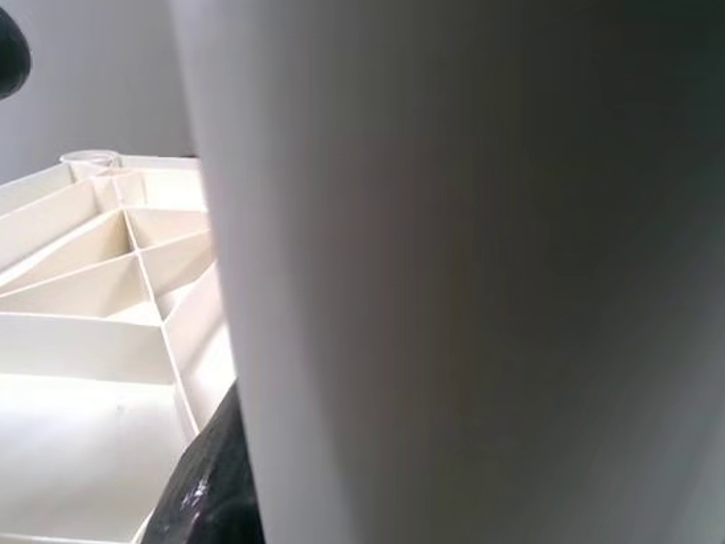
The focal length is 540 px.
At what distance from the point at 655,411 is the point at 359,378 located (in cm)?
3.0

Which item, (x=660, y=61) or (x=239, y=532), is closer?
(x=660, y=61)

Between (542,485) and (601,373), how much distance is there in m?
0.014

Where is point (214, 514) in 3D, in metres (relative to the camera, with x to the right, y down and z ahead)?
(-0.016, 0.027, 0.059)

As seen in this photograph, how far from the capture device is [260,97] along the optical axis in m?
0.048

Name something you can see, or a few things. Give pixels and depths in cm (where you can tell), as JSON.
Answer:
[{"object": "leg", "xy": [474, 284], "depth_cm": 4.6}, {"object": "ribs", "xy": [68, 297]}]

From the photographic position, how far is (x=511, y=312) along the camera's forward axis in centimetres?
4.6

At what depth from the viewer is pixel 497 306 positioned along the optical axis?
0.152 feet

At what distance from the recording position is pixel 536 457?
52 mm

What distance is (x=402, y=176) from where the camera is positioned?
44 mm

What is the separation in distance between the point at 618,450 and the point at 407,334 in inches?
1.00

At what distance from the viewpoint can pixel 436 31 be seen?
4.0 centimetres

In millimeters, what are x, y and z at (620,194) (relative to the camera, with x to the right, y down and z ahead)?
(21, -6, 43)

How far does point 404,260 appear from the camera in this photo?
4.6cm

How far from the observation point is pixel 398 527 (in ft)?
0.188
